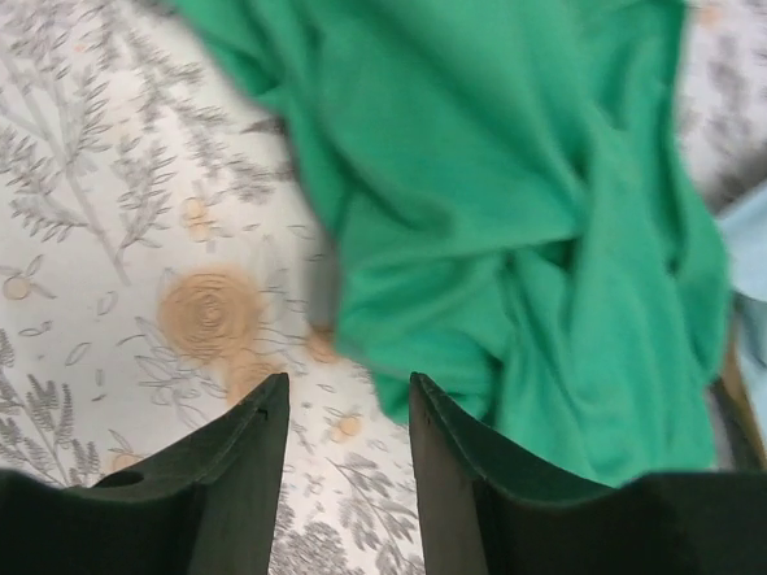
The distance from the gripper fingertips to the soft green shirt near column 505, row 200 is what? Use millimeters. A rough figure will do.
Around 102 millimeters
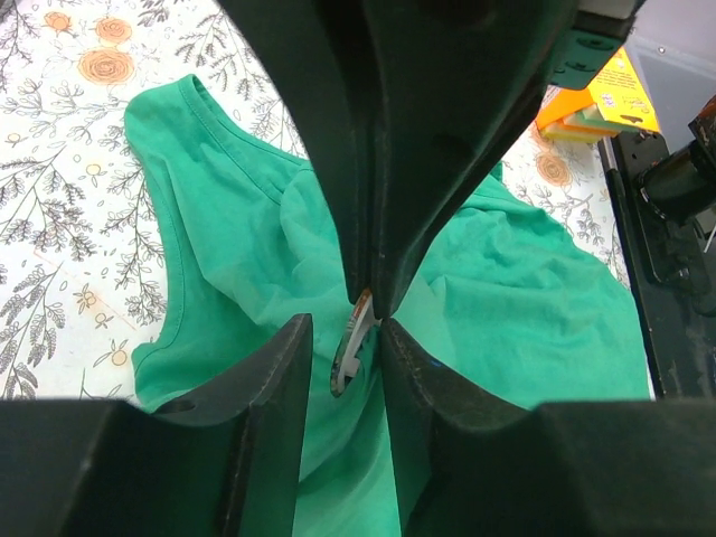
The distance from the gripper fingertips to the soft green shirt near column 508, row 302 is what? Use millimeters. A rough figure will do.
Around 214 millimeters
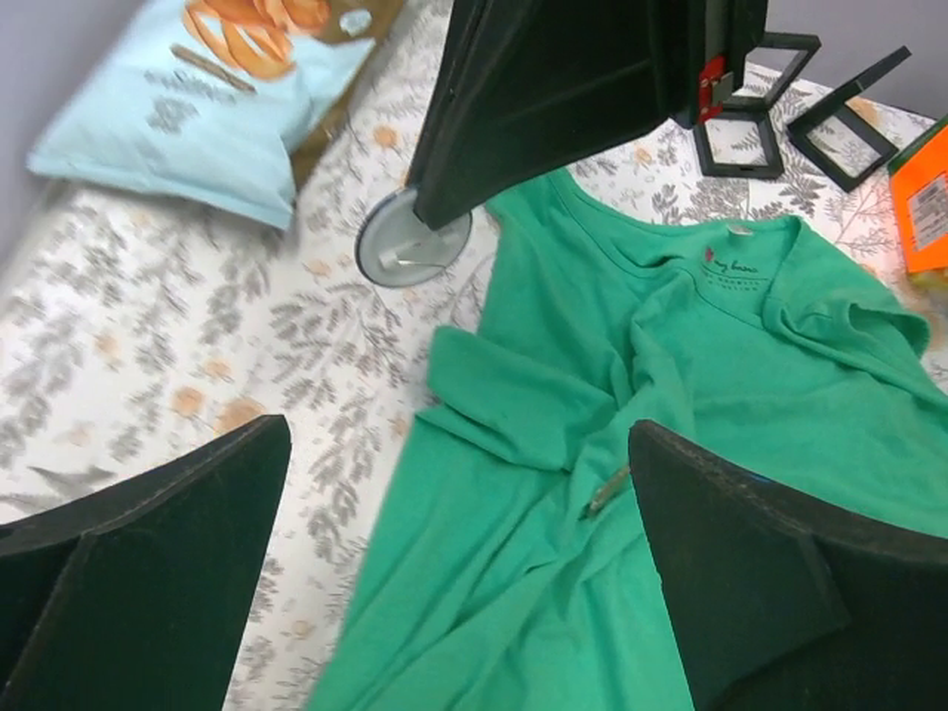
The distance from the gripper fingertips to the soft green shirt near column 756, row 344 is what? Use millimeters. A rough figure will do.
Around 353 millimeters
